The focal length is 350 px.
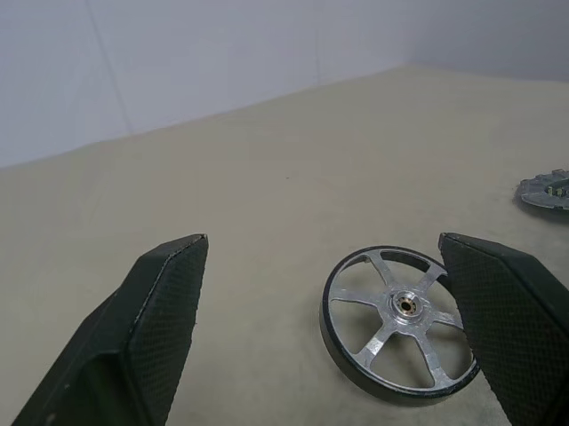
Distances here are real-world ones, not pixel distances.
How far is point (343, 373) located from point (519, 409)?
11.3 centimetres

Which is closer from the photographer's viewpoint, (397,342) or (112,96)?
(397,342)

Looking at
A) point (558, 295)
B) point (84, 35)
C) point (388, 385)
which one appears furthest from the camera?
point (84, 35)

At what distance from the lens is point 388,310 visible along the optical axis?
0.587 feet

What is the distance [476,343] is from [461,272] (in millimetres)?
17

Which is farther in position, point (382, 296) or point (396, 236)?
point (396, 236)

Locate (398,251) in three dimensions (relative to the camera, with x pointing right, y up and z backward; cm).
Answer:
(6.7, -2.0, -20.1)

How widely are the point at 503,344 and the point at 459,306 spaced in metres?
0.020

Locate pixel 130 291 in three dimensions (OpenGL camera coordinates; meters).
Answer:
(-0.029, -0.014, -0.067)

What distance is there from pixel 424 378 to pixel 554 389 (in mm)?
124

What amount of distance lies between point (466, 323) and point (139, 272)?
0.080 metres

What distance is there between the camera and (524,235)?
258mm

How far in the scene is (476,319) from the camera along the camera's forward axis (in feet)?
0.271

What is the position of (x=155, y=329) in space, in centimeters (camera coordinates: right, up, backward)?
(-2.4, -2.1, -6.6)

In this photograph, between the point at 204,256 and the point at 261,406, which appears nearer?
the point at 204,256

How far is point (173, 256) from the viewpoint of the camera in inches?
3.07

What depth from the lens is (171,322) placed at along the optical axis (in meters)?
0.073

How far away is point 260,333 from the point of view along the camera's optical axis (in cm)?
20.4

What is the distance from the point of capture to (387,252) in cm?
20.3

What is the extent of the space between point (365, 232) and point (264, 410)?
15.4 centimetres

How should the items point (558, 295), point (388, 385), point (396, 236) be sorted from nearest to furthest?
1. point (558, 295)
2. point (388, 385)
3. point (396, 236)

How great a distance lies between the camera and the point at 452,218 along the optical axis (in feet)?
0.937

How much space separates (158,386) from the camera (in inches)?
2.64
